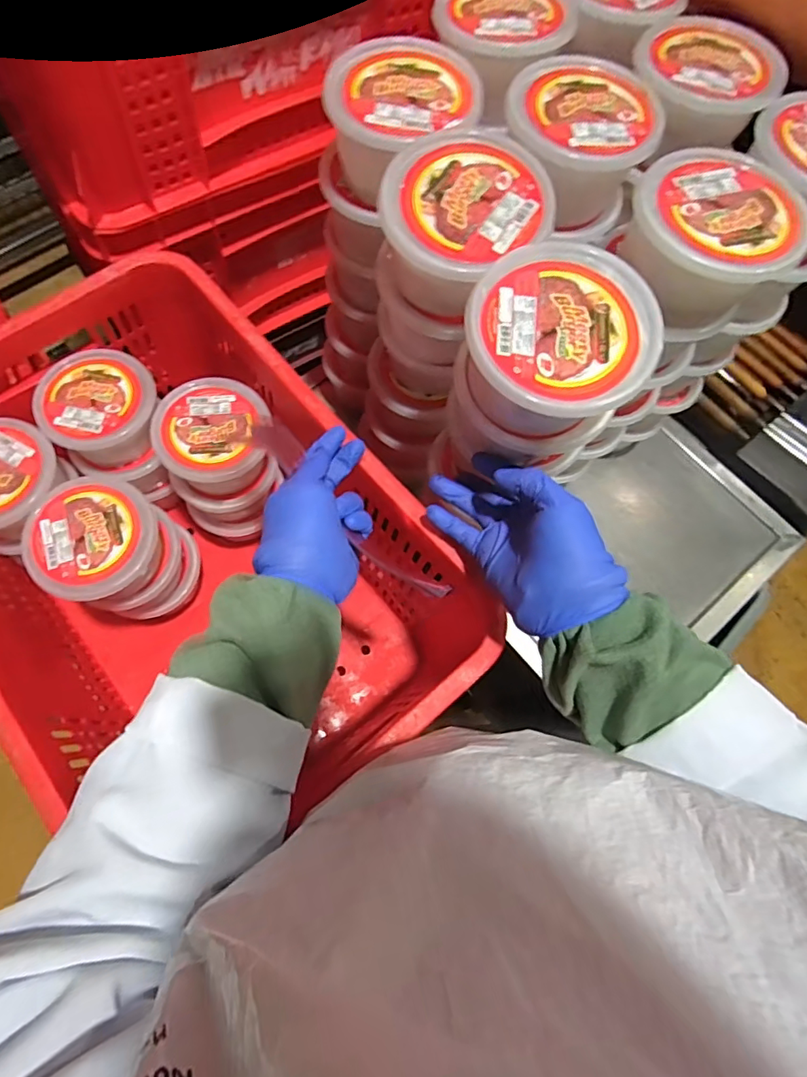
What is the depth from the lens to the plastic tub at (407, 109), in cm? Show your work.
Edge pixels: (340, 166), (468, 61)
Physical span across the view ≈ 13.2 cm
Apparent span = √((468 − 340)² + (166 − 61)²) = 166 px
Focal length ≈ 520 px
Distance = focal length × physical span ÷ apparent span = 520 × 13.2 ÷ 166 = 41.3 cm
